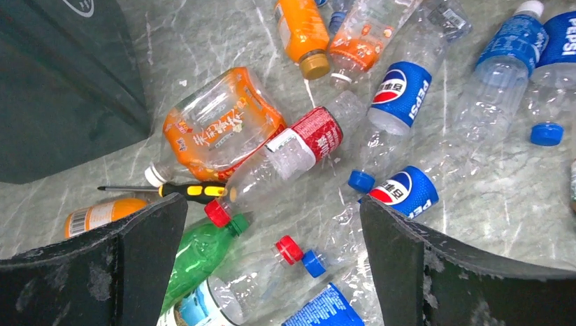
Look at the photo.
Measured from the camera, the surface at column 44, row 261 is 6.5 cm away.
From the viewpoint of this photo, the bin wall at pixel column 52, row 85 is 26.8 cm away.
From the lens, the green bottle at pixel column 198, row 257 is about 34.1 cm away.
